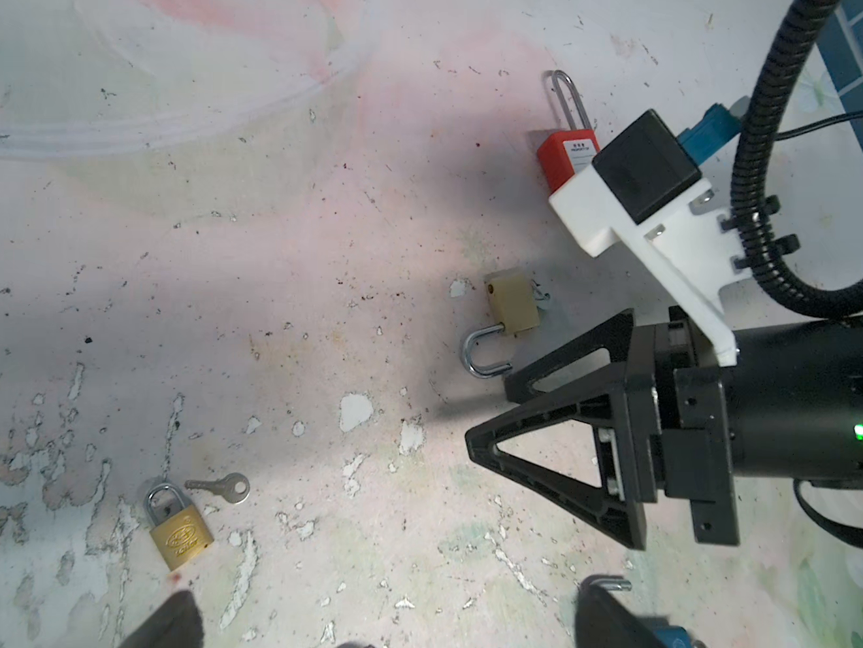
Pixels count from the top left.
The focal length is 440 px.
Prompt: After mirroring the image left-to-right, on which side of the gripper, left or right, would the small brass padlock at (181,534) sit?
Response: right

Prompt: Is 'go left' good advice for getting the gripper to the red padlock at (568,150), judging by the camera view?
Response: no

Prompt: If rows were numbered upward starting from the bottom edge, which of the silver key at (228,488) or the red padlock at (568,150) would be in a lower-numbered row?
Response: the silver key

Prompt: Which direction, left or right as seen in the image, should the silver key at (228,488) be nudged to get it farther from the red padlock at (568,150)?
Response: left

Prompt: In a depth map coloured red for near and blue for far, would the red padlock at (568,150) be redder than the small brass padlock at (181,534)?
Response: no

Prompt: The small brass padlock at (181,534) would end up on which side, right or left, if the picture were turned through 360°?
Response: left

